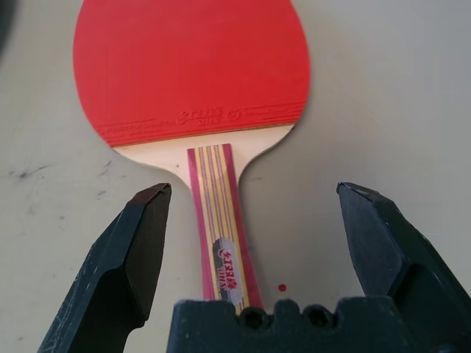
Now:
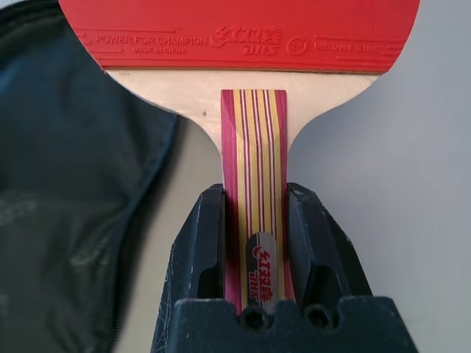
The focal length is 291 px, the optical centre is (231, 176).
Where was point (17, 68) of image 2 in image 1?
out of view
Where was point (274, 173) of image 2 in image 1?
moved
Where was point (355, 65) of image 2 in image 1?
moved
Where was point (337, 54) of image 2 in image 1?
moved
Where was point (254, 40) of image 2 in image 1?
moved
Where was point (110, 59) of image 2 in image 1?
moved
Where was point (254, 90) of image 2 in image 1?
moved
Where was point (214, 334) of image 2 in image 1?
on the gripper
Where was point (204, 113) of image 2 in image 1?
moved
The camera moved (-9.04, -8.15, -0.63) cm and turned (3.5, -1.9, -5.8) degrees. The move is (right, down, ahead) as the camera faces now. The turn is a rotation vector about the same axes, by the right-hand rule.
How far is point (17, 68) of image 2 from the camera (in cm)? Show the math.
Match in image 1: out of view, so can't triangulate
Depth by eye ≈ 22.6 cm
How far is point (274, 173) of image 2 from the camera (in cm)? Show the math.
Match in image 1: it moved, so can't triangulate
Depth by eye ≈ 10.7 cm
